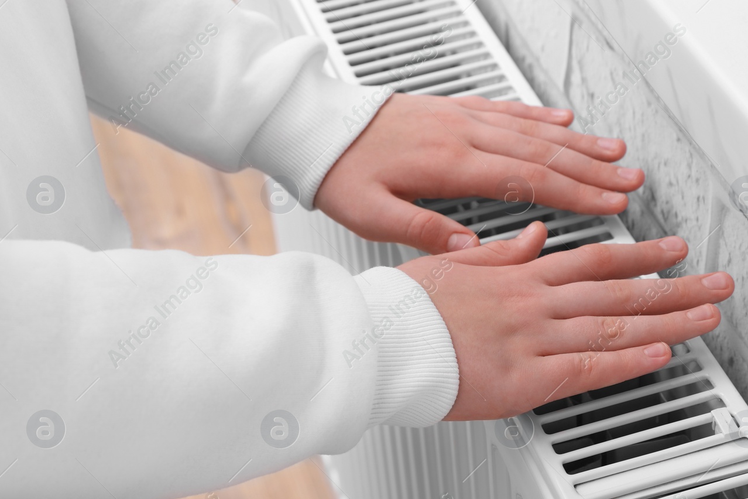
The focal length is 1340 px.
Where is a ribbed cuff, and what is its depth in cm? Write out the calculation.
Location: (408, 351)
Edges: (389, 267), (425, 426)
Size in the image = sqrt((425 - 389)**2 + (426 - 267)**2) = 163 px
True size ~ 8.8 cm
Depth = focal length * true size / size in the image = 1340 * 8.8 / 163 = 72.3 cm
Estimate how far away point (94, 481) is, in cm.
65.8
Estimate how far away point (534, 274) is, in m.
0.762
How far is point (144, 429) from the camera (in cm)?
65.8
